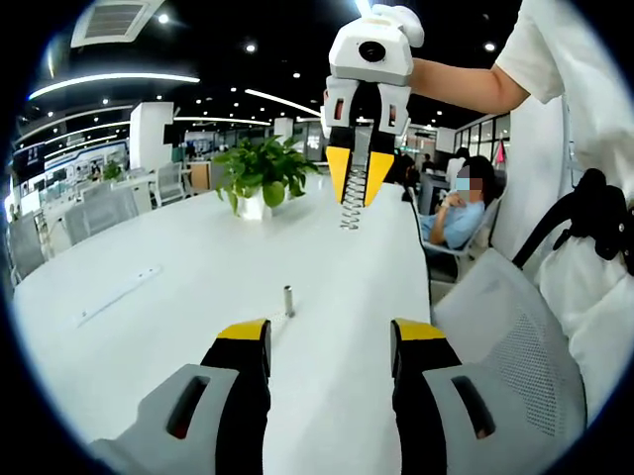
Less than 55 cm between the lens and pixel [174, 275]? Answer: yes
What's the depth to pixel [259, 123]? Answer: 555.6 cm
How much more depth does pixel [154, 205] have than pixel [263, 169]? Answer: 155.2 cm
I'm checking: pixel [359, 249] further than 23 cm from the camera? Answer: yes
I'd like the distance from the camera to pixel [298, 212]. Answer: 82.4 cm
